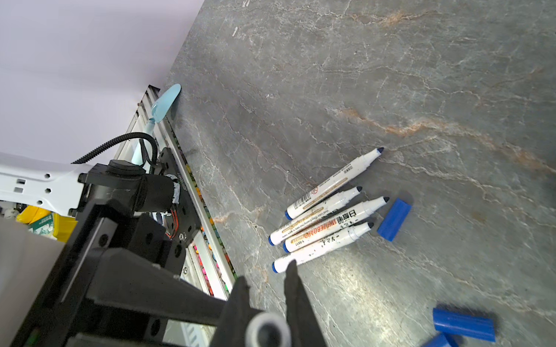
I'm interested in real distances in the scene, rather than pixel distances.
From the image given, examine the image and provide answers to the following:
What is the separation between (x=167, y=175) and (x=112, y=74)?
0.298m

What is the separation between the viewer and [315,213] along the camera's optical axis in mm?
271

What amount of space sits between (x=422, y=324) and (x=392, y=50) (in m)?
0.232

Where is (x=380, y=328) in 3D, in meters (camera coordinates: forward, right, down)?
(0.235, 0.088, 0.124)

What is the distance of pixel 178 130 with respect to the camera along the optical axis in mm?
498

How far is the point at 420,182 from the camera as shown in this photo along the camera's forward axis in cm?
22.6

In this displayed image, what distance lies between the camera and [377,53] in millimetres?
260

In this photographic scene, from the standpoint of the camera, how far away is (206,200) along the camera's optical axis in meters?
0.410

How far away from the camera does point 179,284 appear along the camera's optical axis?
113mm

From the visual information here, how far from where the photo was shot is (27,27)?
42.8 cm

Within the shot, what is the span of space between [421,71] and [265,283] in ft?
0.899

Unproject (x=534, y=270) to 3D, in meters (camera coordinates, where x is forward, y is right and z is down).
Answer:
(0.181, 0.169, 0.059)

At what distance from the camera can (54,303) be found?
0.109 metres

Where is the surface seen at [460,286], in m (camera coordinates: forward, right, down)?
(0.204, 0.137, 0.079)

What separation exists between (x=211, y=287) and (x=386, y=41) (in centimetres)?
37.5

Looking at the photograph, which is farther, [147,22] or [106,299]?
[147,22]

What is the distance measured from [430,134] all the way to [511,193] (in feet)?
0.216

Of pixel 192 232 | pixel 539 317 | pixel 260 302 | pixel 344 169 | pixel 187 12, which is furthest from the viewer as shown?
pixel 187 12

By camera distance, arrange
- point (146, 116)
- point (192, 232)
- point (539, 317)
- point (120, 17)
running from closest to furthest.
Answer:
point (539, 317) → point (192, 232) → point (120, 17) → point (146, 116)

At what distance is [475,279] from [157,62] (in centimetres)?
66.8

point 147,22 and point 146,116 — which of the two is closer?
point 147,22

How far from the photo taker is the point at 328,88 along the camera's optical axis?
29.2cm

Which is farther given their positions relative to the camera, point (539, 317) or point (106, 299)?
point (539, 317)
